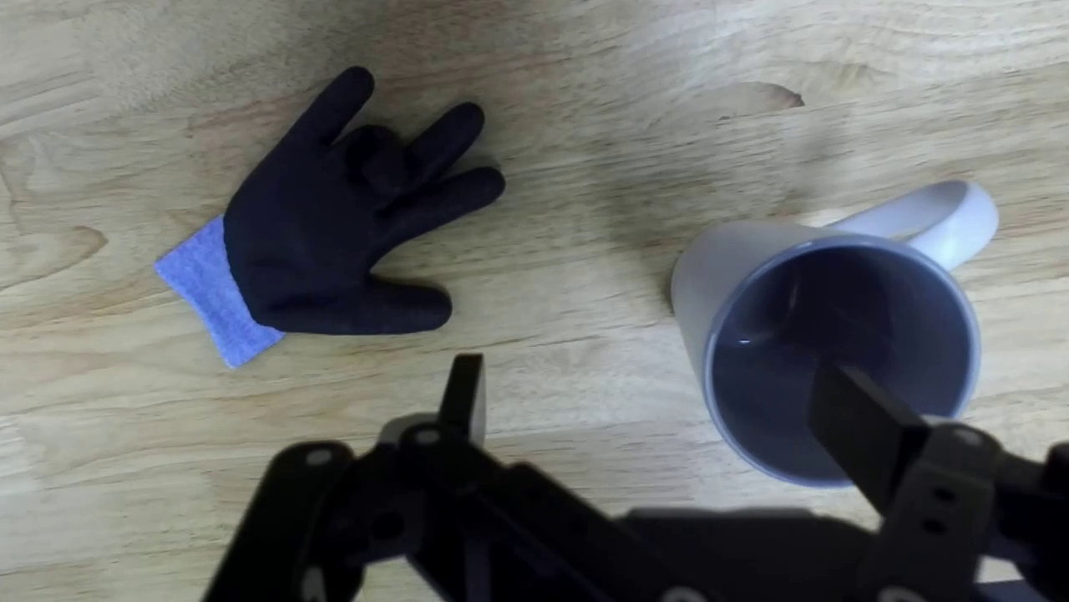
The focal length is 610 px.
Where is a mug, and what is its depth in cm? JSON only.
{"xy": [796, 293], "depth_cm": 30.5}
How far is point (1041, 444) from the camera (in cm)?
32.5
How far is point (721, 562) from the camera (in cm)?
8.7
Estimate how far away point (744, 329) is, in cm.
31.3
